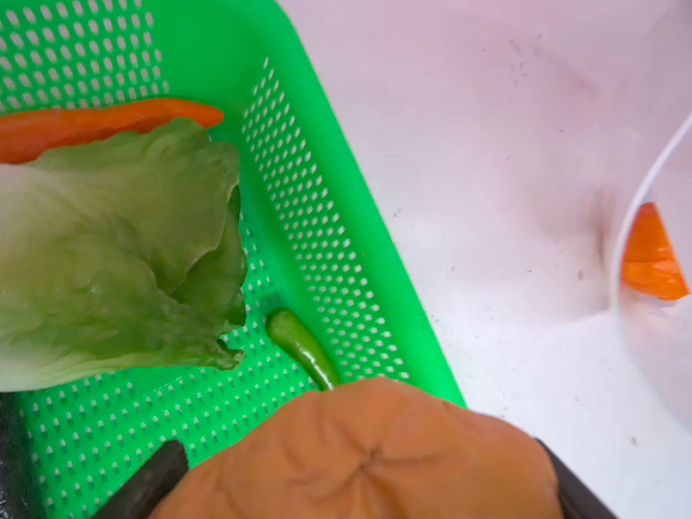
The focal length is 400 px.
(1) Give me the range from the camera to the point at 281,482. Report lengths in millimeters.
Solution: 69 millimeters
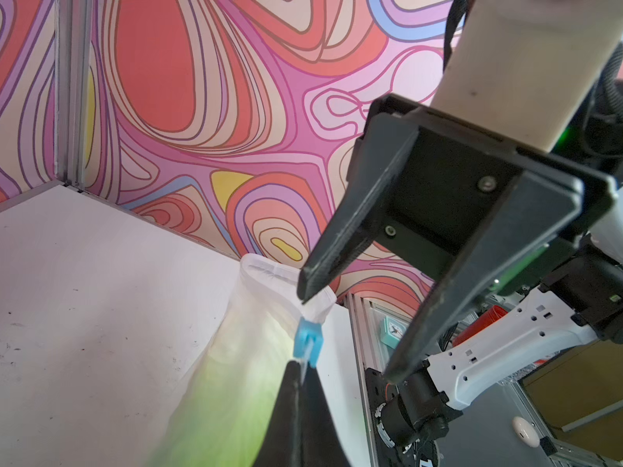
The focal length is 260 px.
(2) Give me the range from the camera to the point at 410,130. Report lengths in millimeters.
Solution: 110 millimeters
